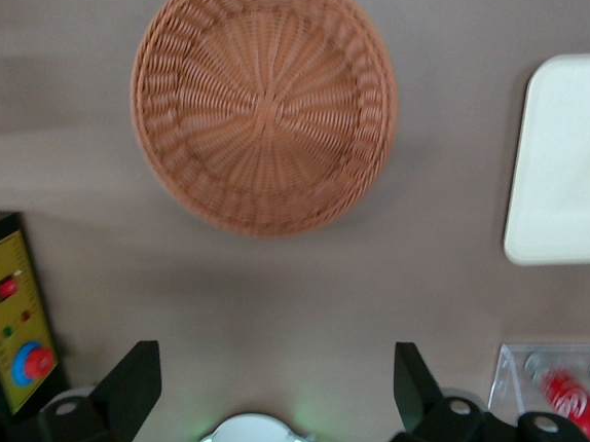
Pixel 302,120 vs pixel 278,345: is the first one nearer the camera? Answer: yep
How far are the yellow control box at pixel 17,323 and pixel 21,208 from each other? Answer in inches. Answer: 6.2
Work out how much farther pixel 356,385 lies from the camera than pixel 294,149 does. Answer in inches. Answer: 6.0
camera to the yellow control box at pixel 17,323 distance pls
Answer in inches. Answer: 21.7
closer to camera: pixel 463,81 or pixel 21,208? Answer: pixel 463,81
